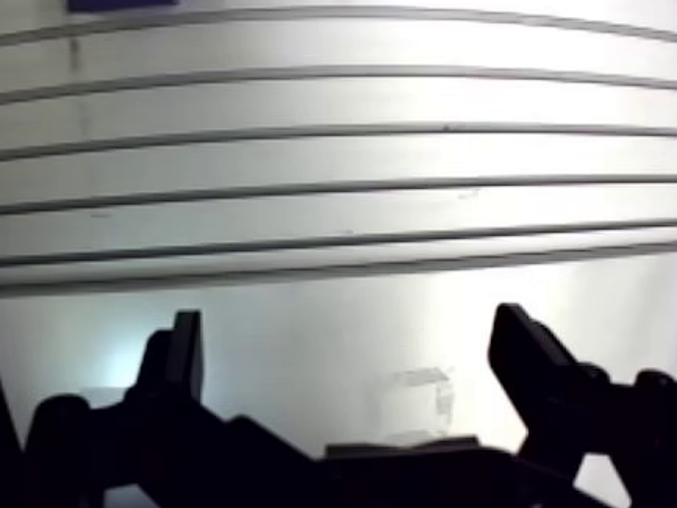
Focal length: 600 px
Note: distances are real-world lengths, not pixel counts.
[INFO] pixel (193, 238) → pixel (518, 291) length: 320 mm.
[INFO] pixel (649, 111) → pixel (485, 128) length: 193 mm.
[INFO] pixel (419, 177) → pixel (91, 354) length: 345 mm.
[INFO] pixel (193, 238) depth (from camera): 513 mm.
